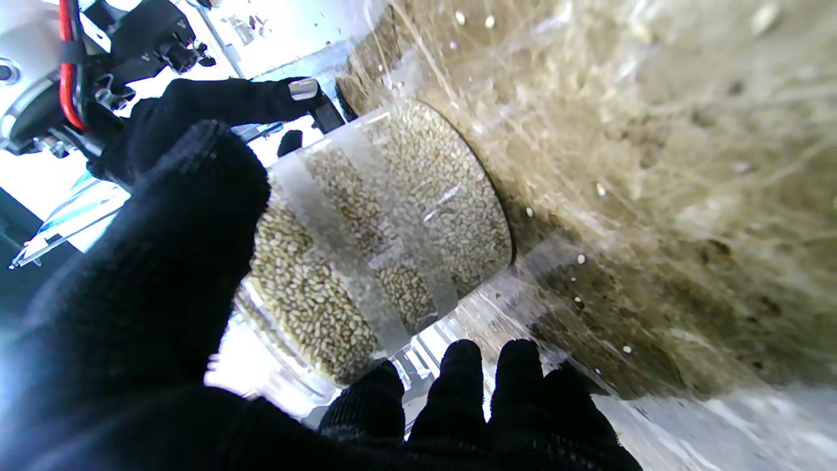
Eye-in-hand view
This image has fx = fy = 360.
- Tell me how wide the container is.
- 8.1 cm
